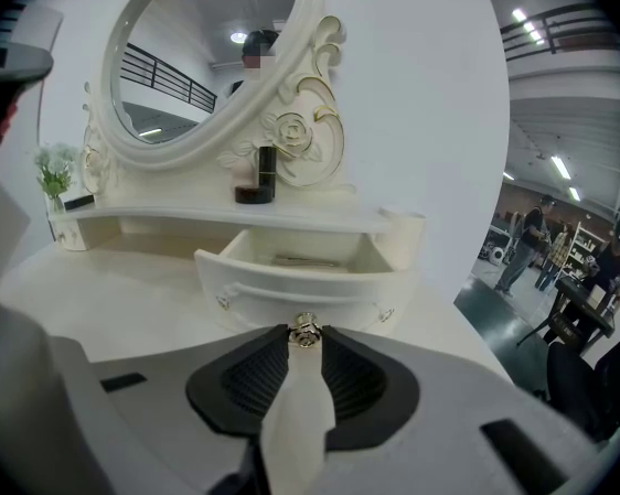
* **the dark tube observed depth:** 215 millimeters
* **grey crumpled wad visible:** No
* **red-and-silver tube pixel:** Not in the image
